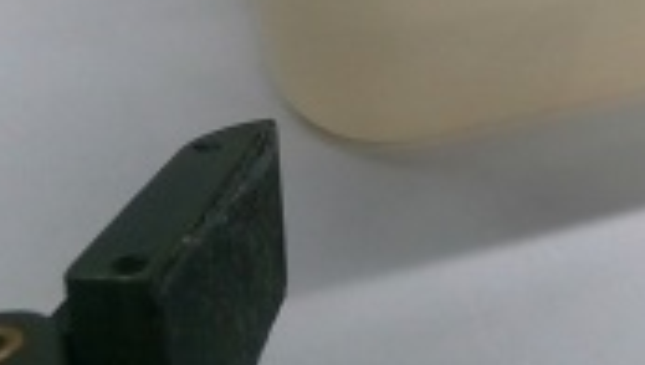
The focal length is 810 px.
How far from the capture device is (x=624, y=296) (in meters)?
0.152

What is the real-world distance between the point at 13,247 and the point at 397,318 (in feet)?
0.239

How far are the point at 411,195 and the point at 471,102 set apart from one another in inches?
0.89

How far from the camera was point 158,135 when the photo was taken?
17.6cm

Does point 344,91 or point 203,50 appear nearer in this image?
point 344,91

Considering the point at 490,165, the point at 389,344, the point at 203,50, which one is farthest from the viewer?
the point at 203,50

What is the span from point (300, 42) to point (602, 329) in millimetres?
78

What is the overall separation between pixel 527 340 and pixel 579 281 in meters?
0.017

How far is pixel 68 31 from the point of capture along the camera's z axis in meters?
0.194

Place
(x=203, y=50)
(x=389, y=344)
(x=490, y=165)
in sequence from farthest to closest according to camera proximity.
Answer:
1. (x=203, y=50)
2. (x=490, y=165)
3. (x=389, y=344)

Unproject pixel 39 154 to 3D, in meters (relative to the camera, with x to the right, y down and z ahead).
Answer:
(-0.056, -0.006, 0.175)

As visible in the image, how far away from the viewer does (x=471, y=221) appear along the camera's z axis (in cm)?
16.2

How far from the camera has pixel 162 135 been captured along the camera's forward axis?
17.6 cm

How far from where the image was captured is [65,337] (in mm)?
75

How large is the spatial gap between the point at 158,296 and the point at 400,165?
10.5cm

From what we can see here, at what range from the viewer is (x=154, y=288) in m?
0.071

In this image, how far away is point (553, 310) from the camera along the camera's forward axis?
0.495 ft

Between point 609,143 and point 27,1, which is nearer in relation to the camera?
point 609,143

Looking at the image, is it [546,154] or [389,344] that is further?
[546,154]

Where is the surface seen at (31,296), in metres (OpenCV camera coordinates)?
(-0.051, 0.020, 0.157)

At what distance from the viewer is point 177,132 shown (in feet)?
0.581

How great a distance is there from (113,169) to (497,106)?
7.9 cm

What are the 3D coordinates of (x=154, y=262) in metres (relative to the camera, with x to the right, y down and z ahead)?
(-0.014, 0.007, 0.073)
